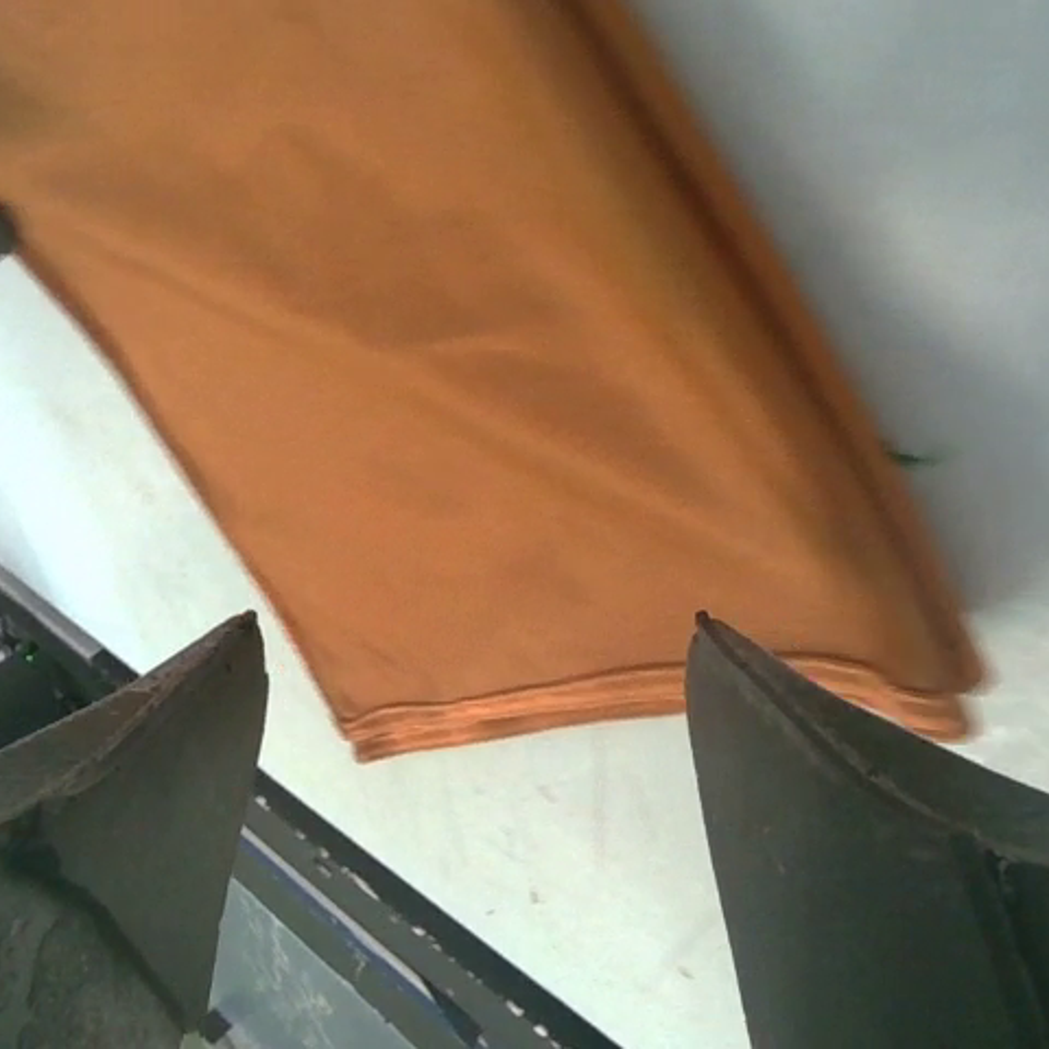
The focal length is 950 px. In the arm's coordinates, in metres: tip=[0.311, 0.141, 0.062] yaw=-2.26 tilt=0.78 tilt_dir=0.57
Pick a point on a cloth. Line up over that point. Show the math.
Cloth: pixel (396, 241)
Going straight down, the gripper lands at: (656, 495)
Offset right in the image ≈ -0.069 m
Offset up in the image ≈ 0.031 m
Image right, in the arm's axes = (cos(yaw), sin(yaw)) = (cos(-2.26), sin(-2.26)) = (-0.636, -0.772)
Image up, in the arm's axes = (-sin(yaw), cos(yaw)) = (0.772, -0.636)
Move = offset right · image right + offset up · image up = -0.069 · (-0.636, -0.772) + 0.031 · (0.772, -0.636) = (0.068, 0.034) m
New position = tip + move = (0.311, 0.141) + (0.068, 0.034) = (0.379, 0.175) m
Distance to move = √(0.068² + 0.034²) = 0.076 m
Lined up to begin with (within 0.02 m)? 0.076 ≥ 0.02, so no
